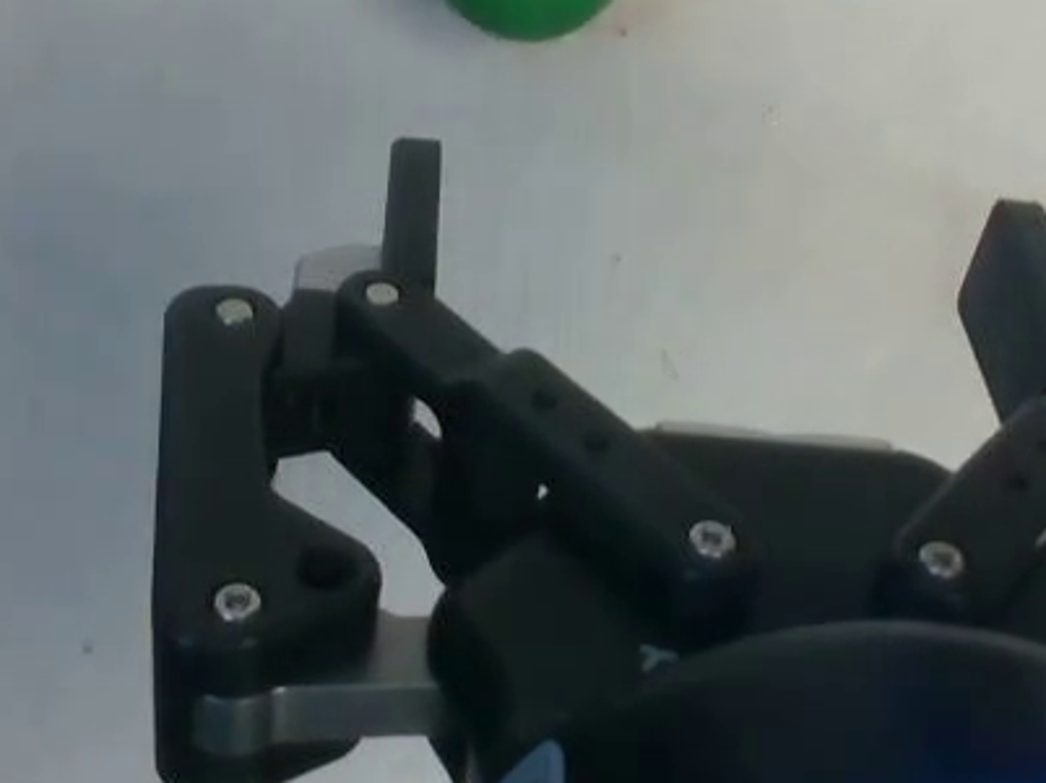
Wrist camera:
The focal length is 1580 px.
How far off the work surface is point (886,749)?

253 millimeters

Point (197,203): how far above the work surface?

0 millimeters

